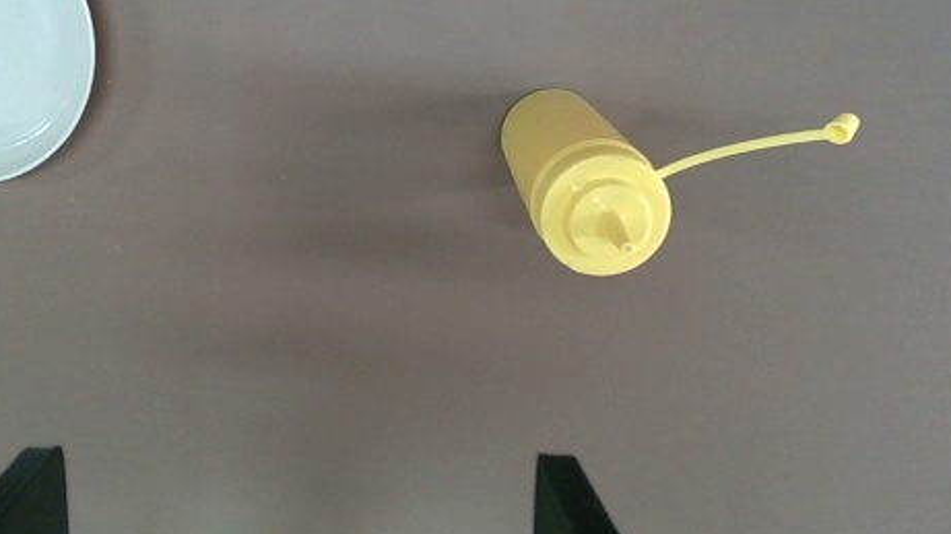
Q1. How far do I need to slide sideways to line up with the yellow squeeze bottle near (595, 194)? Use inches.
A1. right by 4.7

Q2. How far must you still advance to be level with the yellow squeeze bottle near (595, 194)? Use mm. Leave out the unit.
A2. 206

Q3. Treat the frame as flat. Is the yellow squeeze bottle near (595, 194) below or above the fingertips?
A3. above

